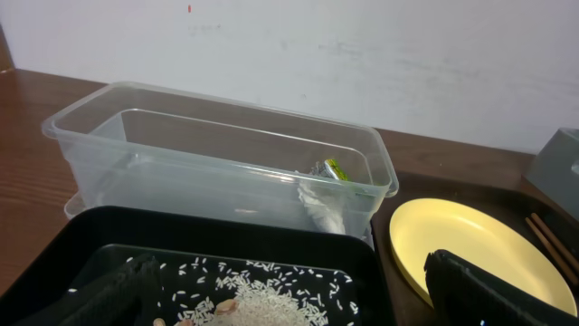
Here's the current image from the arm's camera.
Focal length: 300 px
1. Can you see if the black tray seen at column 111, row 234 is left of the fingertips?
Yes.
2. Can you see if the plate seen at column 435, row 225 is left of the fingertips?
No.
